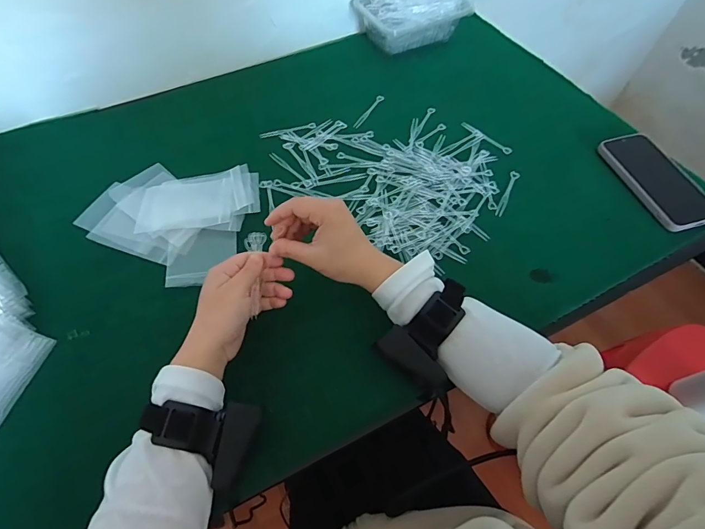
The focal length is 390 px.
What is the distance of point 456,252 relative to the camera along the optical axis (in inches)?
18.79

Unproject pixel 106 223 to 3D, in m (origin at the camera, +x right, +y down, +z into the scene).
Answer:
(-0.313, -0.052, 0.477)

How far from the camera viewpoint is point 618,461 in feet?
0.865

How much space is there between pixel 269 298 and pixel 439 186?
0.277 m

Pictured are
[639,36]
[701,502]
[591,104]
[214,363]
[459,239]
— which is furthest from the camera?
[639,36]

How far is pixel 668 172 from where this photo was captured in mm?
542

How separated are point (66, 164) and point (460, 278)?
0.589m

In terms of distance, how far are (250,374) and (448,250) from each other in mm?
296

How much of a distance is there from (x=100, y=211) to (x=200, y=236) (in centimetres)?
14.4

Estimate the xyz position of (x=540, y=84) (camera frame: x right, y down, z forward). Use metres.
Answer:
(0.295, -0.284, 0.640)

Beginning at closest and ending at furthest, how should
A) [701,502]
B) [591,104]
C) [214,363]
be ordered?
[701,502] < [214,363] < [591,104]

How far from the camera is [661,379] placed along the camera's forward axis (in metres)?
0.755

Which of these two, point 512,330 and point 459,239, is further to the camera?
point 459,239

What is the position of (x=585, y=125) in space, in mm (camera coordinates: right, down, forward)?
(341, -204, 599)

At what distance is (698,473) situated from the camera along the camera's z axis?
0.240 m

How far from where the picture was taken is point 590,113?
611mm

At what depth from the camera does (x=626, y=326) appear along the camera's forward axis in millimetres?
1185

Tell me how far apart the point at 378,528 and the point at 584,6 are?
1.177 meters

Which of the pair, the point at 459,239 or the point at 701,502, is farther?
the point at 459,239

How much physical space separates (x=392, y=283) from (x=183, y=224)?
0.277 meters

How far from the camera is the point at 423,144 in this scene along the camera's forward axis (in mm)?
573

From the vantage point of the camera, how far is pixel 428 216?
0.502m

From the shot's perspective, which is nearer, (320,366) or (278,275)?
(278,275)
